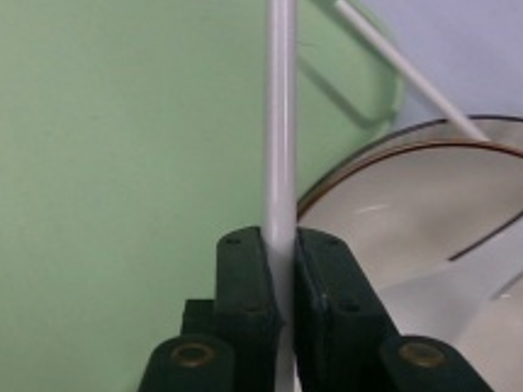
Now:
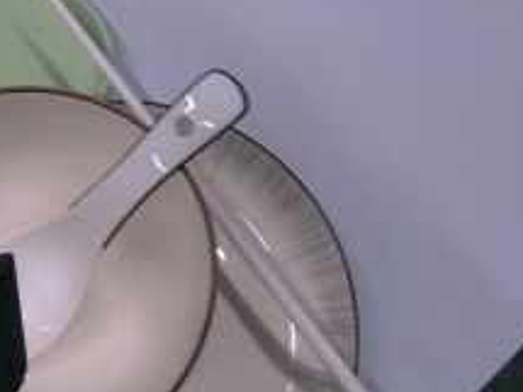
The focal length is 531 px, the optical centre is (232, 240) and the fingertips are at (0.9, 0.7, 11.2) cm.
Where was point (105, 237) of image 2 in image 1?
[497, 289]
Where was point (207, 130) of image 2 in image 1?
out of view
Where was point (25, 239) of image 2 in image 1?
[390, 296]
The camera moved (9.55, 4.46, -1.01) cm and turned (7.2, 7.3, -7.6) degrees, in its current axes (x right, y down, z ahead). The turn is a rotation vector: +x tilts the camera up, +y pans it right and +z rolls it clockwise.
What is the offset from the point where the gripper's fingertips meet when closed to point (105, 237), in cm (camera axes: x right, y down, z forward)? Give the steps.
Match in image 1: (497, 289)
Lens distortion: small
Without the rotation = (497, 289) rotated by (-7.2, -7.3, 7.6) degrees = (410, 382)
Shift in x = 410 - 105 = 305 px
Pixels from centre = 410 - 232 = 178 px
Depth = (focal length * move right - pixels from centre * move ahead) / shift = (531 * 9.55 - 178 * (-1.01)) / 305 = (5071.05 - (-179.78)) / 305 = 5250.83 / 305 = 17.2 cm
Right of the camera = (x - centre x) * depth / focal length = (105 - 232) * 17.2 / 531 = -4.1 cm
Down from the camera = (y - centre y) * depth / focal length = (237 - 240) * 17.2 / 531 = -0.1 cm
Offset = (right, down, depth) - fingertips = (-4.1, -0.1, 17.2) - (0.9, 0.7, 11.2) = (-5.0, -0.8, 6.0) cm
Between the fingers? no
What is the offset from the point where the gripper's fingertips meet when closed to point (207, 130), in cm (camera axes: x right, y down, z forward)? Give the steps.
Match in image 1: out of view, so can't triangulate
Estimated depth ~ 15.5 cm
Right of the camera = (x - centre x) * depth / focal length = (207 - 232) * 15.5 / 531 = -0.7 cm
Down from the camera = (y - centre y) * depth / focal length = (130 - 240) * 15.5 / 531 = -3.2 cm
Offset = (right, down, depth) - fingertips = (-0.7, -3.2, 15.5) - (0.9, 0.7, 11.2) = (-1.6, -3.9, 4.3) cm
Between the fingers? no
